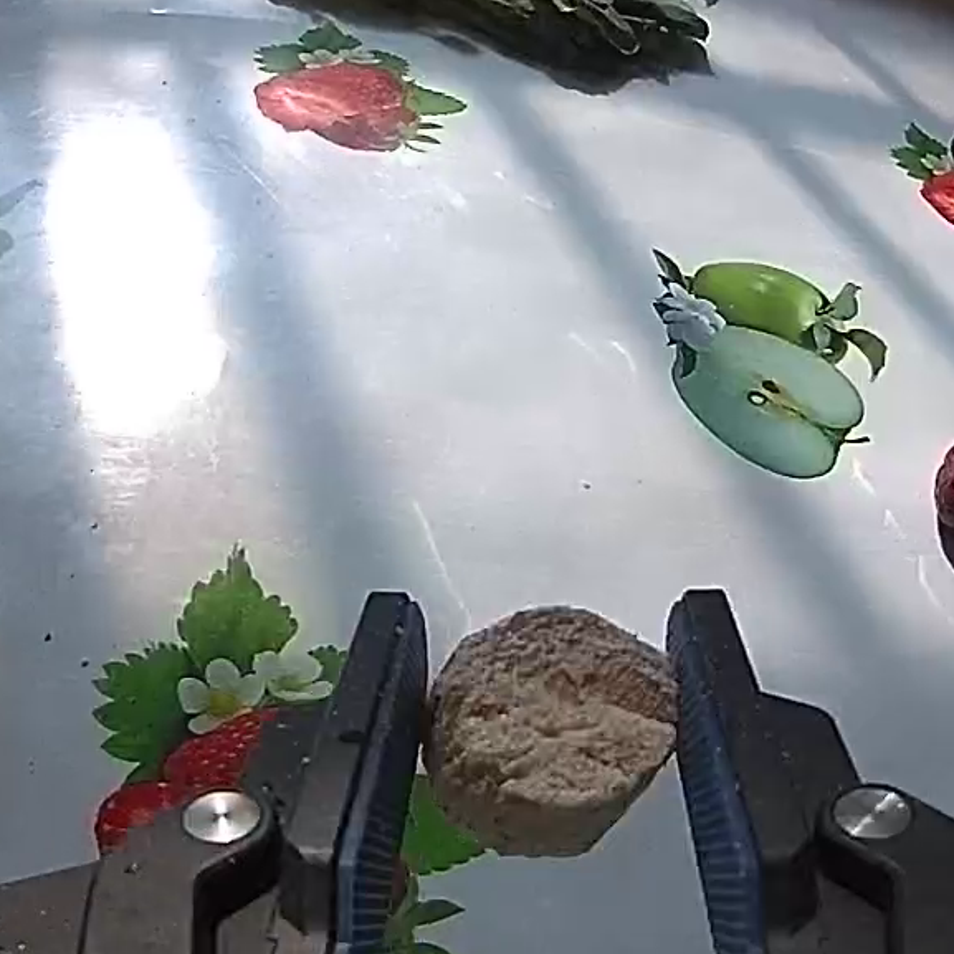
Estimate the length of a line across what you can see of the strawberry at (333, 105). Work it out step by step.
Physical size ≈ 5.3 cm
Edges: (258, 105), (410, 105)
Apparent size = 410 - 258 = 152 px
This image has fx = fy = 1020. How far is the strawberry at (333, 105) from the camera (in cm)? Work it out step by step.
Depth = focal length * physical size / apparent size = 1020 * 5.3 / 152 = 35.6 cm
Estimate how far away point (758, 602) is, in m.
0.228
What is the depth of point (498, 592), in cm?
21.5
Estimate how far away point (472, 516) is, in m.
0.228
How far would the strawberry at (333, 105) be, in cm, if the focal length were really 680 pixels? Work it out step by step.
Depth = focal length * physical size / apparent size = 680 * 5.3 / 152 = 23.7 cm
